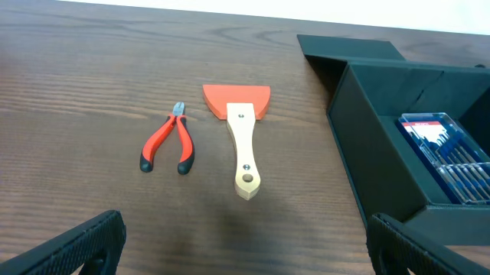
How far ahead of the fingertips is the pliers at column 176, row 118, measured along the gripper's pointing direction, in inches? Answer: 8.2 in
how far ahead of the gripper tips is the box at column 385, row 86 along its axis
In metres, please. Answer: 0.236 m
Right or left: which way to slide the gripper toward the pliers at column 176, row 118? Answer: Left
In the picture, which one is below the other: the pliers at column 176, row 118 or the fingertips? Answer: The fingertips
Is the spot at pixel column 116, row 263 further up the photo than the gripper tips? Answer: No
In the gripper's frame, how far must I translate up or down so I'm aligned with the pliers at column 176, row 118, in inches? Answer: Down 1.5 in
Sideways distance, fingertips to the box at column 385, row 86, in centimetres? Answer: Right 17.3 cm
